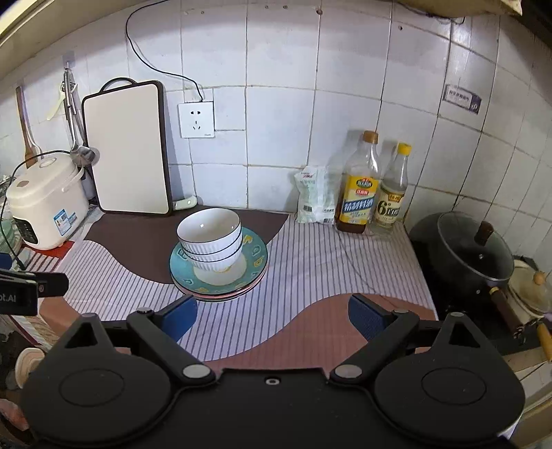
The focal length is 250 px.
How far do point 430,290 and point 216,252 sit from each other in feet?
1.762

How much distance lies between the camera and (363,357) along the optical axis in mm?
62

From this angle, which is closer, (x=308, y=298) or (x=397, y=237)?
(x=308, y=298)

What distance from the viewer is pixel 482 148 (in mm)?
468

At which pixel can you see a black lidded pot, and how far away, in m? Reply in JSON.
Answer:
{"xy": [473, 249], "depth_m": 0.518}

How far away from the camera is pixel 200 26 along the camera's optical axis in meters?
0.367

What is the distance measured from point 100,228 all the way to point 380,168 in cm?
78.3

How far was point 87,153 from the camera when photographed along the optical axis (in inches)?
21.24

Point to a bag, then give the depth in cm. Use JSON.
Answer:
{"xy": [312, 197], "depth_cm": 62.2}

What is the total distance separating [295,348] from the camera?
0.448m

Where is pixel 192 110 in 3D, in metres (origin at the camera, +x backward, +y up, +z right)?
(-0.509, 0.295, -0.183)

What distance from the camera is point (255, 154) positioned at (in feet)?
1.949

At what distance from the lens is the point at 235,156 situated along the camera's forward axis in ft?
1.972

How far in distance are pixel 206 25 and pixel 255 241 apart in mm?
490

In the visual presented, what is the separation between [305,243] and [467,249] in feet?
1.458

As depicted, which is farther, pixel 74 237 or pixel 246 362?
pixel 74 237

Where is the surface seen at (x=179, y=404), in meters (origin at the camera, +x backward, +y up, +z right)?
(-0.044, -0.036, -0.020)

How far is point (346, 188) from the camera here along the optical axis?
22.53 inches

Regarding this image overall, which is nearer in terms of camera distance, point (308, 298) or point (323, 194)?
point (308, 298)
